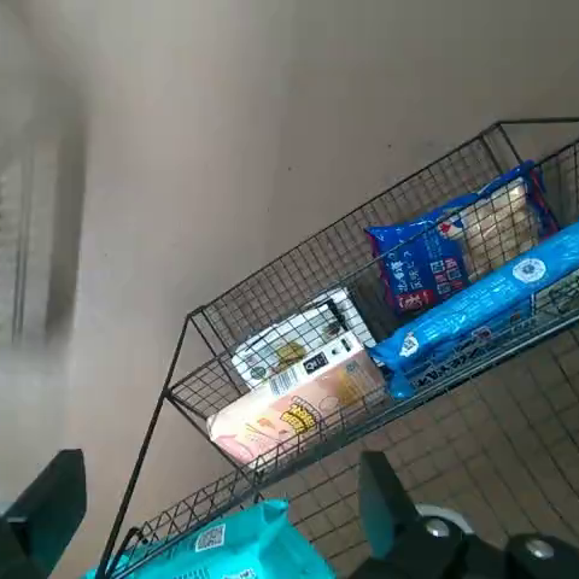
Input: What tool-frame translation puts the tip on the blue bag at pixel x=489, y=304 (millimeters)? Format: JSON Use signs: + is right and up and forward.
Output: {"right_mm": 194, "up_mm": 20, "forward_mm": 212}
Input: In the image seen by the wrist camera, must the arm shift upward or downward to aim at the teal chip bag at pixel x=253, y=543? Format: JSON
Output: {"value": "down"}
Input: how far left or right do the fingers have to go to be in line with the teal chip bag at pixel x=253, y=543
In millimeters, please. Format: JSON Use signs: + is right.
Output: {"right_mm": 10}
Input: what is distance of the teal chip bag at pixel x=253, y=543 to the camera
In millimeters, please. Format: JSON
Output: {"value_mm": 223}
